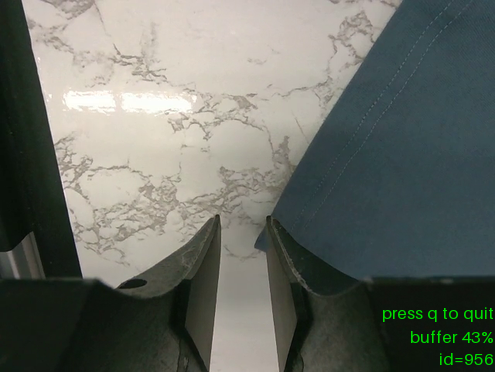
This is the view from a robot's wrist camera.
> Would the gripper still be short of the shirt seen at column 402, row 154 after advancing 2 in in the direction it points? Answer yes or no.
no
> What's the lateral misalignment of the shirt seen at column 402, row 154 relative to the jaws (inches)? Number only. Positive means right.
3.1
